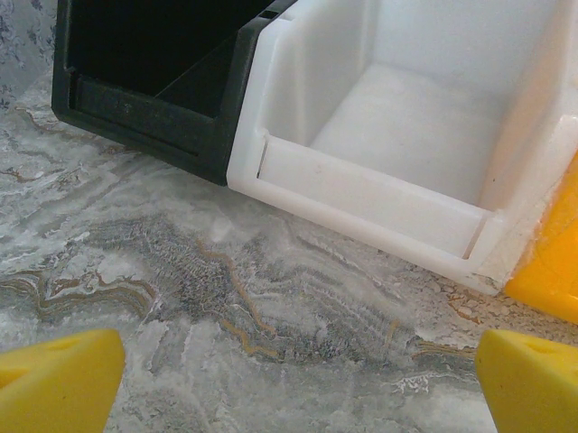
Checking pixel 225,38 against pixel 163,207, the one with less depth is pixel 163,207.
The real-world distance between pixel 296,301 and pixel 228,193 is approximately 7.5 cm.
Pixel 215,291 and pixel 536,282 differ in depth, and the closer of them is pixel 536,282.
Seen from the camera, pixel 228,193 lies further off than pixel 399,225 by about 6.0 cm.
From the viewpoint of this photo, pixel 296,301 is 15.8 cm away.
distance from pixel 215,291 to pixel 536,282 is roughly 12.7 cm
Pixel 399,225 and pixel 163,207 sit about 12.5 cm from each other.
